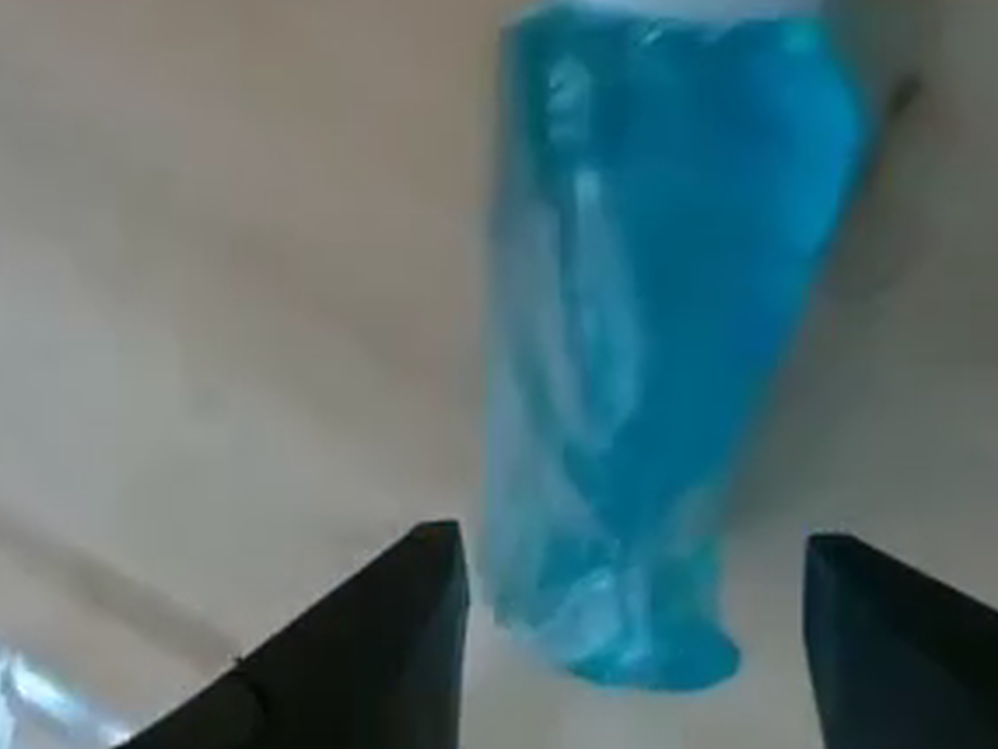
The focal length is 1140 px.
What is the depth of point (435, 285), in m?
0.13
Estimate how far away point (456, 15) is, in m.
0.11
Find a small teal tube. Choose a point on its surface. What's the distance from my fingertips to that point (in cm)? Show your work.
Where the fingertips would meet: at (636, 577), depth ≈ 11.0 cm
Small teal tube: at (649, 337), depth ≈ 9.6 cm
Ahead = object depth − fingertip depth = 9.6 − 11.0 = -1.4 cm
Right of the fingertips ≈ 0.0 cm
Down from the fingertips ≈ -2.3 cm
Distance = √(ahead² + right² + down²) = √((-1.4)² + 0.0² + (-2.3)²) = 2.7 cm
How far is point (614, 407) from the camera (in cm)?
10.0
